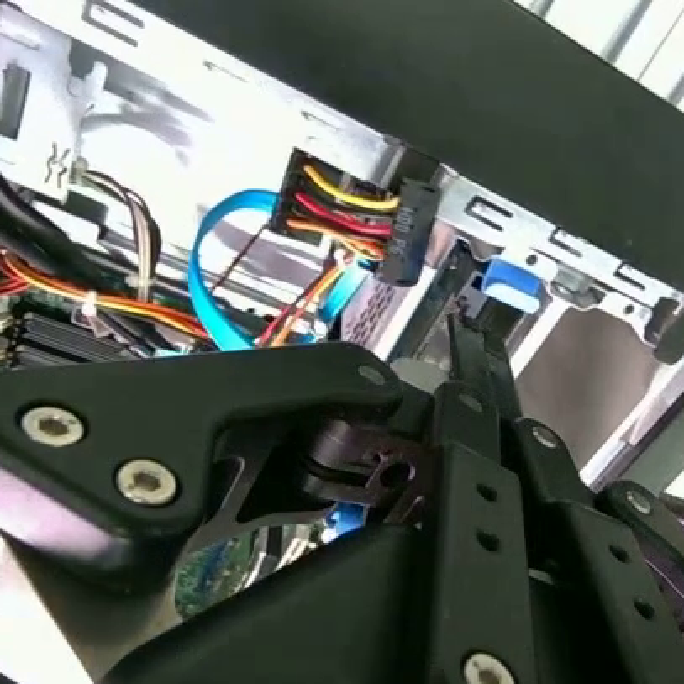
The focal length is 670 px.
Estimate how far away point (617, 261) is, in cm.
17.7
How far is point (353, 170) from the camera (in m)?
0.16
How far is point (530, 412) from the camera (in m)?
0.32
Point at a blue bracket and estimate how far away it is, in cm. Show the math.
Position in the image: (505, 286)
Opposite edges: (483, 272), (541, 298)
Apparent size = √((541 − 483)² + (298 − 272)²) = 64 px
True size ≈ 1.8 cm
Depth = focal length × true size ÷ apparent size = 670 × 1.8 ÷ 64 = 18.8 cm
